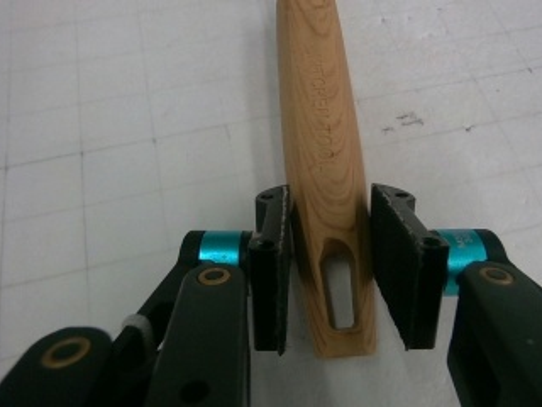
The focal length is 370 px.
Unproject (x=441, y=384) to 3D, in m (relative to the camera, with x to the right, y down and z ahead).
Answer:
(0.046, 0.049, 0.097)

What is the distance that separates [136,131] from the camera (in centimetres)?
12.8

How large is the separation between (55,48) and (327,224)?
0.126 meters

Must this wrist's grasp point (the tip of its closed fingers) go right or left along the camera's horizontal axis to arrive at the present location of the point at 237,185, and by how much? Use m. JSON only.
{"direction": "left", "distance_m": 0.026}

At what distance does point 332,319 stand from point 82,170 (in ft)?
0.301

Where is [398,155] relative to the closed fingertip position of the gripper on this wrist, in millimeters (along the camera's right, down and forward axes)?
(28, -23, 12)

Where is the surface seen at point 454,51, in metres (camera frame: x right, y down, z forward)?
(0.073, -0.060, 0.140)

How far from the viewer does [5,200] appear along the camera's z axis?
0.119 m

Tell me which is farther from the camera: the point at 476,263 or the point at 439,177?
the point at 439,177

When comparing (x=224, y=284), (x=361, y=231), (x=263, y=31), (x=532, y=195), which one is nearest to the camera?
(x=224, y=284)

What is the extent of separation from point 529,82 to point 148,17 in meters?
0.150

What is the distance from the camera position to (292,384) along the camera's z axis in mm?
98

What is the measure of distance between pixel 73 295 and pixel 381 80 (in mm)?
125

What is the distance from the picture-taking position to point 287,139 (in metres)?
0.119

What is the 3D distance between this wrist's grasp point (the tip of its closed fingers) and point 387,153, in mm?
36

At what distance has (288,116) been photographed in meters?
0.105

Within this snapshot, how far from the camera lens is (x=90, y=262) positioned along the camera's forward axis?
111 mm

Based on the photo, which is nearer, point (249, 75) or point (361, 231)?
point (361, 231)

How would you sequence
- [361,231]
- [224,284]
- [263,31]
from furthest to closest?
1. [263,31]
2. [361,231]
3. [224,284]

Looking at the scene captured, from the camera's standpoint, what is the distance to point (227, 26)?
145 millimetres

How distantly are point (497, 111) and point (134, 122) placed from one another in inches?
5.12

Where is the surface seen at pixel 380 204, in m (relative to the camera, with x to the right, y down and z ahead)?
(0.026, 0.000, 0.085)

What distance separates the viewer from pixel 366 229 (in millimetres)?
90

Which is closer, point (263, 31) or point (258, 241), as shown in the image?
point (258, 241)

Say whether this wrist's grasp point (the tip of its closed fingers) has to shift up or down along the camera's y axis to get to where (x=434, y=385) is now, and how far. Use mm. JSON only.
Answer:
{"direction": "down", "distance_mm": 43}

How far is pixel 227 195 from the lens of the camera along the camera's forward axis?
119 mm

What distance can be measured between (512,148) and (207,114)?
0.108m
